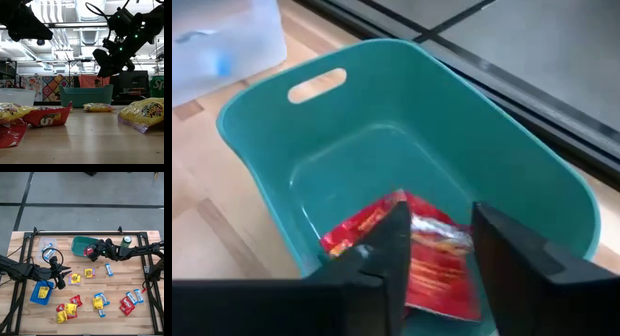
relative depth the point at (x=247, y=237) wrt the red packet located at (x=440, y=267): 4.9 centimeters.
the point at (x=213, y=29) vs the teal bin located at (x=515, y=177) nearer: The teal bin located at (x=515, y=177).
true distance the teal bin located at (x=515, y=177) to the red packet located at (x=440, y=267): 7.5 centimeters.
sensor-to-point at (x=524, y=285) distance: 6.8 centimeters.
